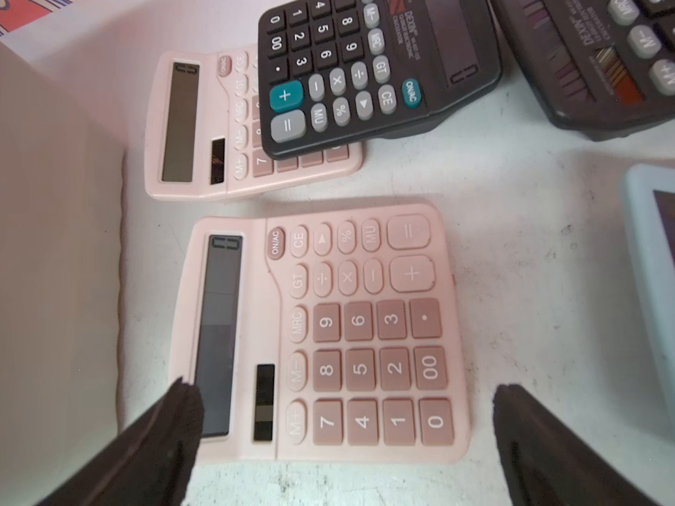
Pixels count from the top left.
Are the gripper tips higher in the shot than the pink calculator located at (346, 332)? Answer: No.
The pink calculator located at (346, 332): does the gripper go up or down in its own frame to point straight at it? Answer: Down.
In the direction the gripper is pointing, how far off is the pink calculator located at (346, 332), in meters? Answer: 0.067 m.
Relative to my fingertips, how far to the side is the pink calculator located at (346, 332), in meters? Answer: Left by 0.005 m.
